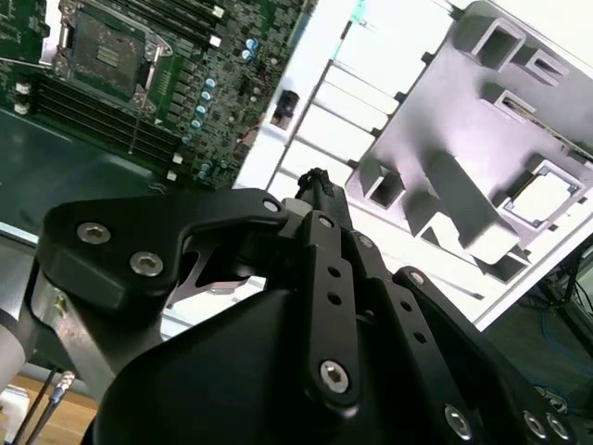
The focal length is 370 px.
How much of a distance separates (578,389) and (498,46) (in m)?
2.211

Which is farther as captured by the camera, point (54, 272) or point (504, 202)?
point (504, 202)

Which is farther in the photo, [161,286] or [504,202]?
[504,202]

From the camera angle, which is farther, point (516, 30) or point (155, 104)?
point (155, 104)

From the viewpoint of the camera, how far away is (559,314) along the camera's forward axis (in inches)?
43.04

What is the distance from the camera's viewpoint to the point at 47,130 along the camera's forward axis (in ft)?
1.166

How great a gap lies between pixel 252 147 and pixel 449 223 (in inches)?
11.26

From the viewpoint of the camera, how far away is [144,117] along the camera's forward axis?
349mm

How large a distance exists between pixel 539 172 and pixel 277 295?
36.7 cm

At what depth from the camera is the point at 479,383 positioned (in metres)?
0.091

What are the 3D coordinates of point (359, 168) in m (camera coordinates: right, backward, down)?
(0.067, -0.381, -0.053)

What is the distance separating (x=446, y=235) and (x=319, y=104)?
20.6cm

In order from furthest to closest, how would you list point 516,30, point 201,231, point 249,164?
point 516,30 > point 249,164 > point 201,231

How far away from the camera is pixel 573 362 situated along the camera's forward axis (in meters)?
1.714

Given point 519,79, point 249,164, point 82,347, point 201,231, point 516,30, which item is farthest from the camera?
point 519,79

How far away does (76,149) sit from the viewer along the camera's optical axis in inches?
13.86

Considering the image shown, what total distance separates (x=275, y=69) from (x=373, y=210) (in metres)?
0.184

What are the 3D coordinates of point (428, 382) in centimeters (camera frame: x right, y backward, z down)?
(2.6, -7.2, 3.2)

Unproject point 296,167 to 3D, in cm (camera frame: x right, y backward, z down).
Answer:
(0.2, -38.8, -5.5)

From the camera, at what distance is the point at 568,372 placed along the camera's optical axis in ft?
5.746

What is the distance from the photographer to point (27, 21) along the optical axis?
313mm

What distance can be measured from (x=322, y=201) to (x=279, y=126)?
0.067 meters

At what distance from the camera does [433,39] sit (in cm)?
31.8
